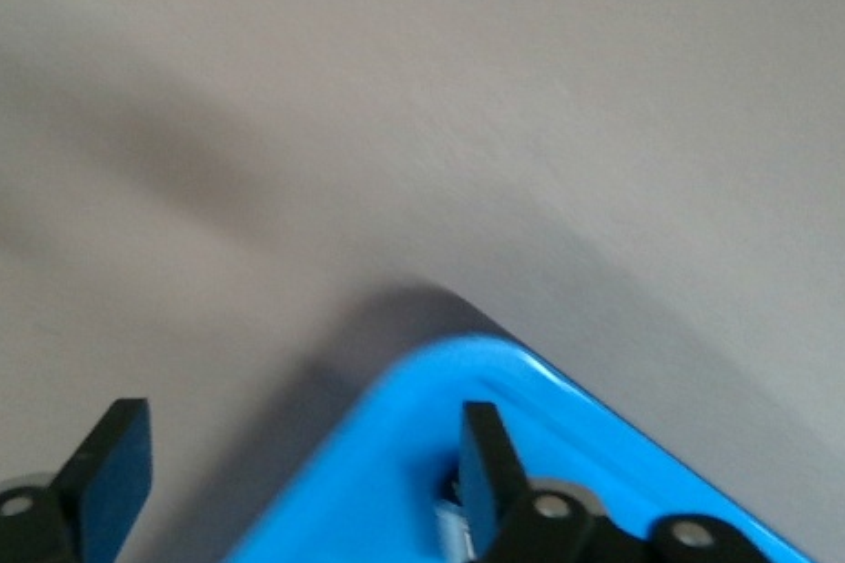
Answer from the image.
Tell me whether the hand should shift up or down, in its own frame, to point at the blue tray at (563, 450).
down

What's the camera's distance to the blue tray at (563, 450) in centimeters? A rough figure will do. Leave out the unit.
28

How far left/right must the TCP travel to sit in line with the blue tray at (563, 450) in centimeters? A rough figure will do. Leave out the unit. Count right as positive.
10

